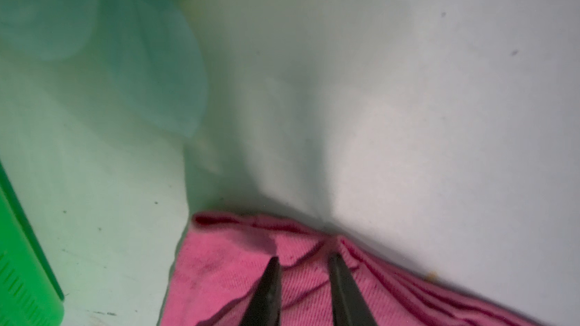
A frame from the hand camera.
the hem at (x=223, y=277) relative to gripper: left by 1.5 inches, then down by 0.9 inches, then forward by 0.4 inches
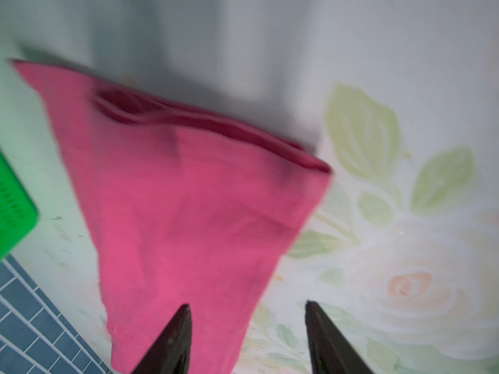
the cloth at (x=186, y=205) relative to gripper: left by 1.7 inches, then up by 0.0 inches, then forward by 3.1 inches
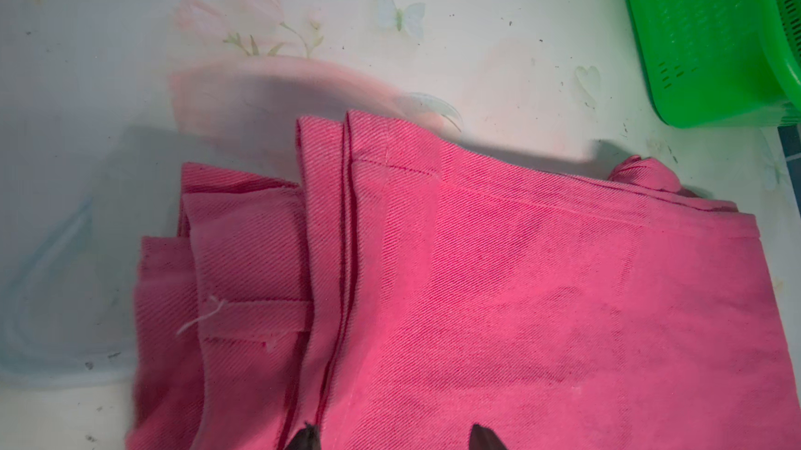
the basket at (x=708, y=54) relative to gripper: right by 11.1 inches, then up by 4.4 inches, then forward by 10.2 inches
